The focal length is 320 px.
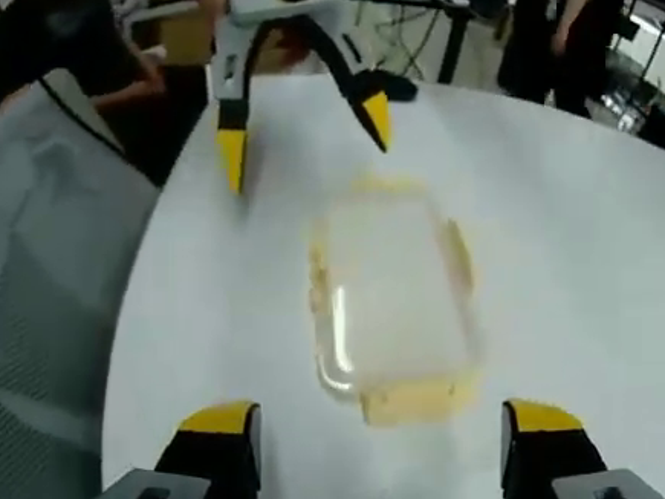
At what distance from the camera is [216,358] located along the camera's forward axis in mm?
190

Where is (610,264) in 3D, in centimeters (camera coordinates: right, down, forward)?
(29.2, 1.6, 25.0)

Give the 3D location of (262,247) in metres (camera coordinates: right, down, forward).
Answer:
(-0.054, -0.002, 0.246)

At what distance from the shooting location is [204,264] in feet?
0.770

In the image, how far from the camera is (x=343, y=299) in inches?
8.67

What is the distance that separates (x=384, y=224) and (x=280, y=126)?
18.7cm

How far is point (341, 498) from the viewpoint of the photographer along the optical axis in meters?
0.140

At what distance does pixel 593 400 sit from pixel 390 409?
16.2cm

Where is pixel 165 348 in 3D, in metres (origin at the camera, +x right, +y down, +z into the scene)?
(-0.114, 0.065, 0.191)

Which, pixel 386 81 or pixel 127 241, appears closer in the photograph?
pixel 127 241

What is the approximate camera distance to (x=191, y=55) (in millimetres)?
1457

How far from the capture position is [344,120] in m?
0.372

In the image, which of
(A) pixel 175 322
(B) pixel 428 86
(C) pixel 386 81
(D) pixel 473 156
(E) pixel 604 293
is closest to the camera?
(A) pixel 175 322

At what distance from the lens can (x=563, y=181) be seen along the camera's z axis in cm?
33.3

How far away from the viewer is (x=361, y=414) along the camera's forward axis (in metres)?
0.173

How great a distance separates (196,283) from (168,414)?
0.315 feet

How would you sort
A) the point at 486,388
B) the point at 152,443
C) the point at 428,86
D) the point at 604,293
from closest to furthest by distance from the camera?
1. the point at 152,443
2. the point at 486,388
3. the point at 604,293
4. the point at 428,86

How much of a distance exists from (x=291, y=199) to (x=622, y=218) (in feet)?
1.378

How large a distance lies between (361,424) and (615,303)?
262 millimetres

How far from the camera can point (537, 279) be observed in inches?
9.27

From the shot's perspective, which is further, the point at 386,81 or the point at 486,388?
the point at 386,81

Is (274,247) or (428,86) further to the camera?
(428,86)

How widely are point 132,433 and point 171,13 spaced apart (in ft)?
6.218
